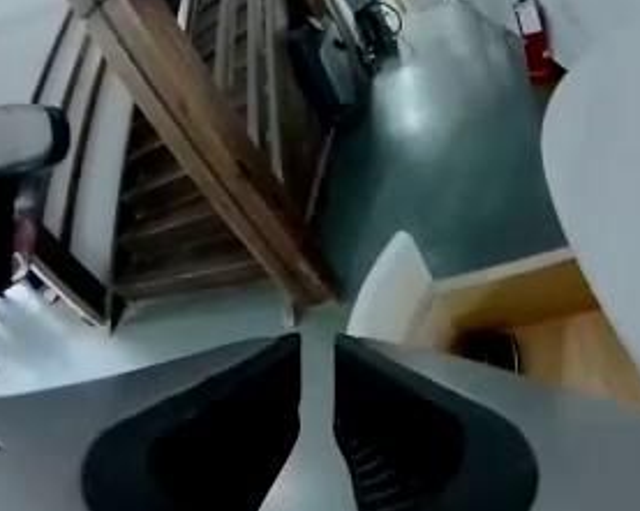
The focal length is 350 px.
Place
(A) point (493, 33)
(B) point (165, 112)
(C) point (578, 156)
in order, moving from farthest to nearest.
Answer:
(A) point (493, 33) > (B) point (165, 112) > (C) point (578, 156)

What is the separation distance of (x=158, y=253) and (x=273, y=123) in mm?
993

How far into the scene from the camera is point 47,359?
6.200 ft

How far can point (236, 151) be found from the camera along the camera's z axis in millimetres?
892

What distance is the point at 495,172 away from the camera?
1.344 meters

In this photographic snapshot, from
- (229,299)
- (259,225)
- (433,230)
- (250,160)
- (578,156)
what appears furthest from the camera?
(229,299)

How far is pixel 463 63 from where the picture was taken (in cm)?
208.0

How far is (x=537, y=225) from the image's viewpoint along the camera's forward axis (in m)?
1.101

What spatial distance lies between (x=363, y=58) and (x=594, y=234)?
2.962 m

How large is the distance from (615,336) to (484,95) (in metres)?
1.813

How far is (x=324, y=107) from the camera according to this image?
6.362ft

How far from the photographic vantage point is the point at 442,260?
1224mm

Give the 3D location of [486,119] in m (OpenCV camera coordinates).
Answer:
(0.866, -0.667, 1.581)

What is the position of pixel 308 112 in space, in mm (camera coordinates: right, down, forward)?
(-65, -793, 1814)

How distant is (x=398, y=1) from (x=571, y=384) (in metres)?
4.449

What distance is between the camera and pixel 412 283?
0.342 m

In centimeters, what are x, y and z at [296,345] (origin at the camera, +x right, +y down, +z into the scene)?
(-0.7, 2.7, 10.6)

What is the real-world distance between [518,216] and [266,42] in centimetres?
141.8

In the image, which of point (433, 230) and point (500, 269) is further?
point (433, 230)

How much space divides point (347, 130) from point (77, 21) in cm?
204.1

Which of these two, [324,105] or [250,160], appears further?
[324,105]

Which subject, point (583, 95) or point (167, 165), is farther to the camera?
point (167, 165)

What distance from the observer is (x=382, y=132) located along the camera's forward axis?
6.390 feet
